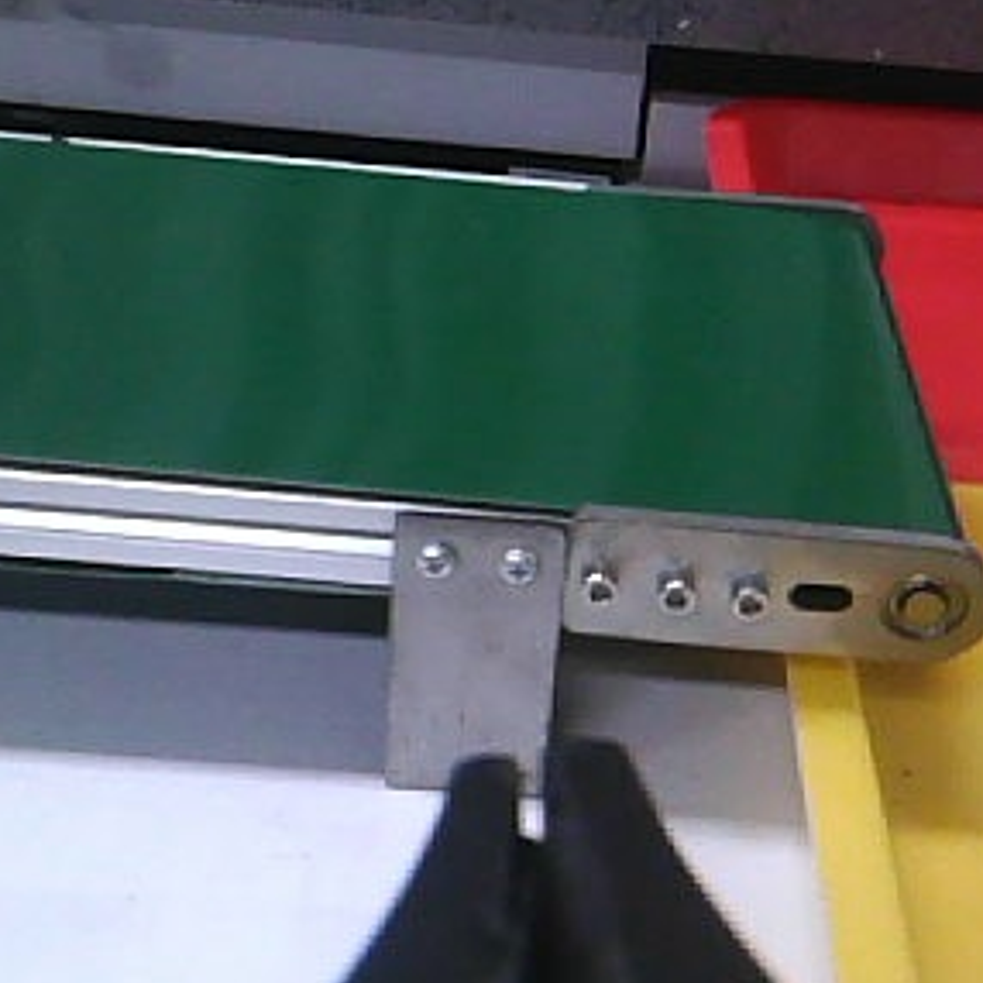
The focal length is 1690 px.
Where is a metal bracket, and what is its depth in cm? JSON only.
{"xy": [479, 582], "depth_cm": 32.4}
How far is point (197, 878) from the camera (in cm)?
32.7
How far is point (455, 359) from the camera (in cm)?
36.6
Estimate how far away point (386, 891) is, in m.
0.328
